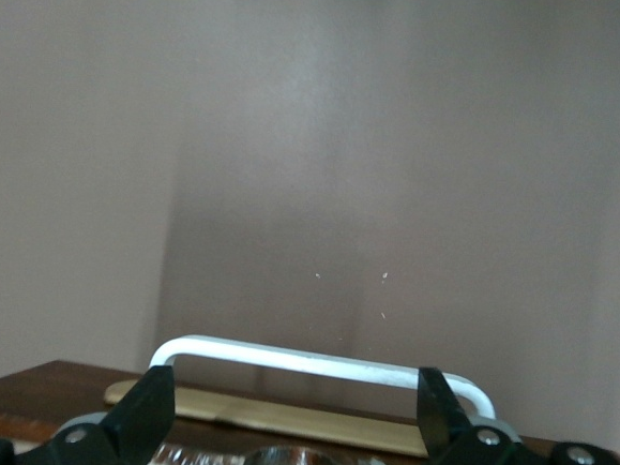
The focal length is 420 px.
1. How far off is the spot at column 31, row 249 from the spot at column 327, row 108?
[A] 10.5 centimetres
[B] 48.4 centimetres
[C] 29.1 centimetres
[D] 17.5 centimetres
C
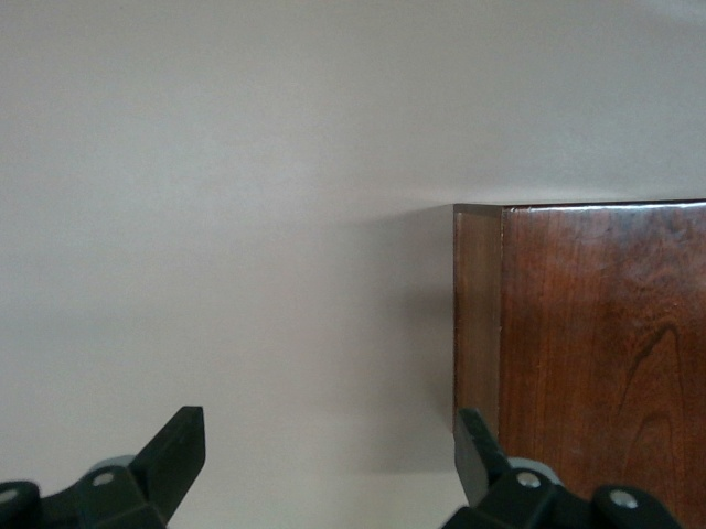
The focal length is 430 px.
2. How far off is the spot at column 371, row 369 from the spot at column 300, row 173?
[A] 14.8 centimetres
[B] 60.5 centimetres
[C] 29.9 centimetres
C
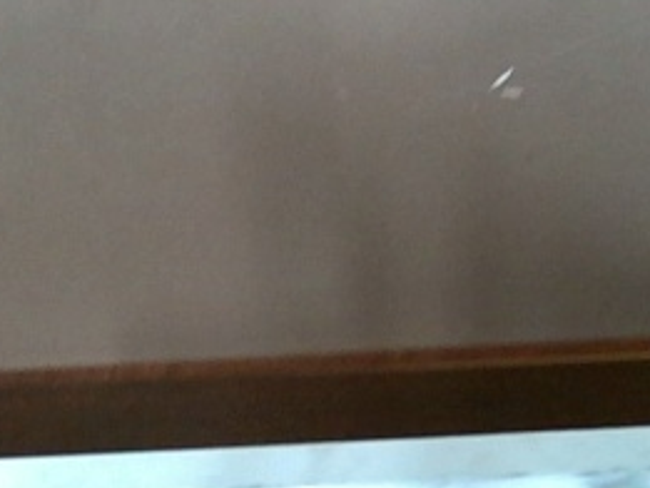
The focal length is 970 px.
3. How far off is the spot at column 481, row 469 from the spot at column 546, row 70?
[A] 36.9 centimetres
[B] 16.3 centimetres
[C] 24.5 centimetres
B
